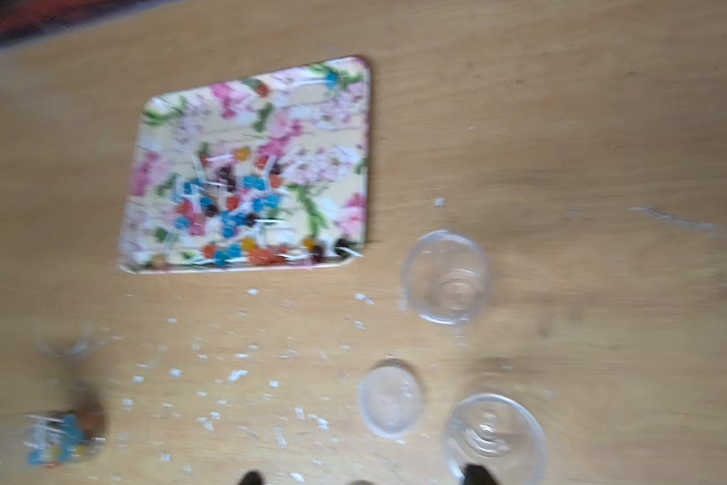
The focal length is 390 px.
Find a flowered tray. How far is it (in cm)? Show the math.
Location: (250, 156)
Edge pixels: (241, 79), (249, 268)
Apparent size = √((249 − 241)² + (268 − 79)²) = 189 px
Physical size ≈ 21.2 cm
Depth = focal length × physical size ÷ apparent size = 390 × 21.2 ÷ 189 = 43.7 cm
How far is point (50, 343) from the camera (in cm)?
48.1
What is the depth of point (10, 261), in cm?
53.4
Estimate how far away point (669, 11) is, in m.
0.332
